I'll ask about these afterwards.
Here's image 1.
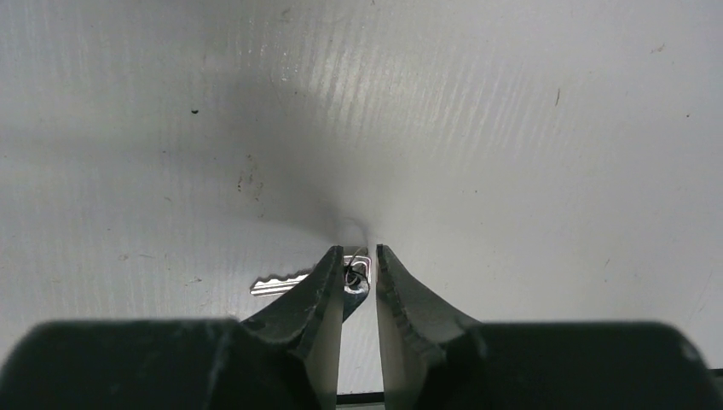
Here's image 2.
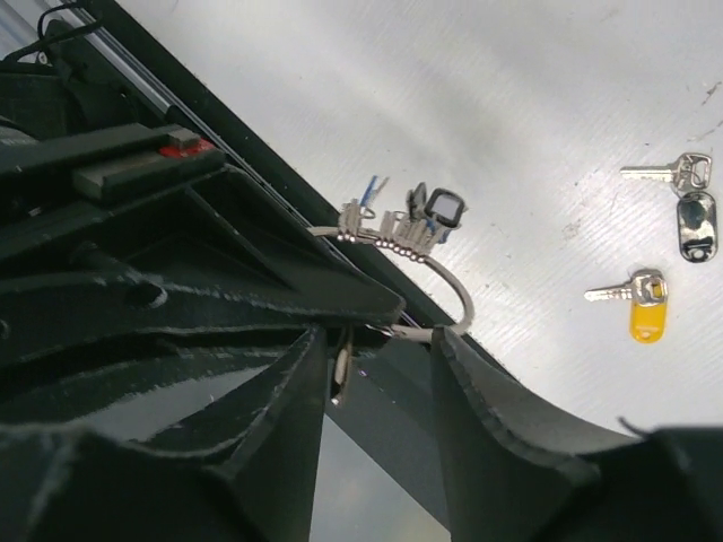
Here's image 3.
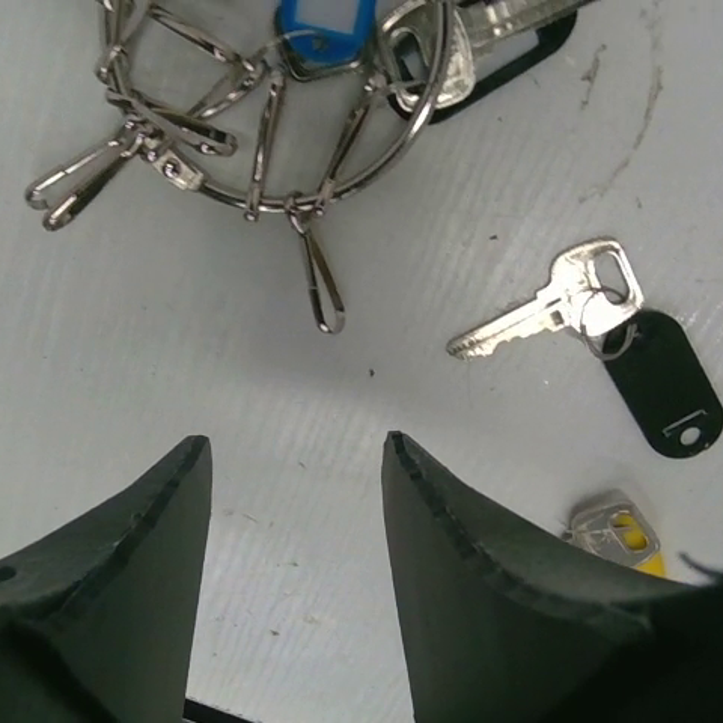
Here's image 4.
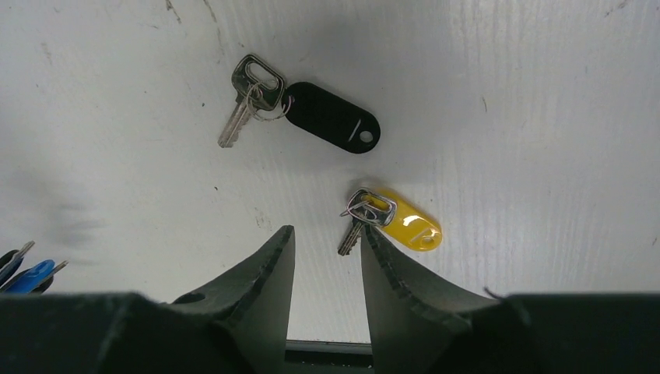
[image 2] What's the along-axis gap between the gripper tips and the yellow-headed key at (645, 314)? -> Around 11.9 centimetres to go.
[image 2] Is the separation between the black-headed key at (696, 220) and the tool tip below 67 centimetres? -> yep
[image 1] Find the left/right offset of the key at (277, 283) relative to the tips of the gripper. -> Should be 3.5 centimetres to the left.
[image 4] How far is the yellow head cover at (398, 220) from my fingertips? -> roughly 4.7 centimetres
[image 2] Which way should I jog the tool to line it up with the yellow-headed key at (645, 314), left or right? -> Right, that's it.
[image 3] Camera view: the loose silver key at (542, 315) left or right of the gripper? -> Hmm, right.
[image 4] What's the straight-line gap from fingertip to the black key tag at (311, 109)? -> 5.5 centimetres.
